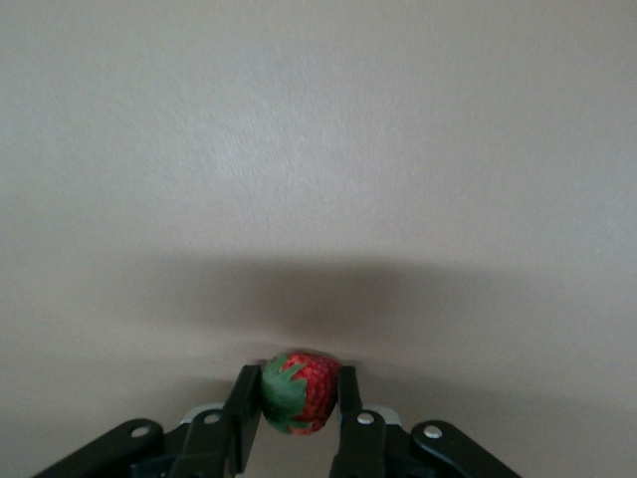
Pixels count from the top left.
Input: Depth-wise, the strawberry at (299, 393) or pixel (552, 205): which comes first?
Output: The strawberry at (299, 393) sits closer.
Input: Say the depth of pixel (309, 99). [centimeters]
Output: The depth is 15.3 cm.
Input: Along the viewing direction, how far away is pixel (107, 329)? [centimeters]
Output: 15.8 cm.
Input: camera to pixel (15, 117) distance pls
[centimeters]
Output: 15.2 cm.
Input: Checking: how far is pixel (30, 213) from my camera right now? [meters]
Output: 0.154 m, roughly.
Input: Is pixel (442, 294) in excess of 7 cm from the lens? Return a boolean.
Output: True
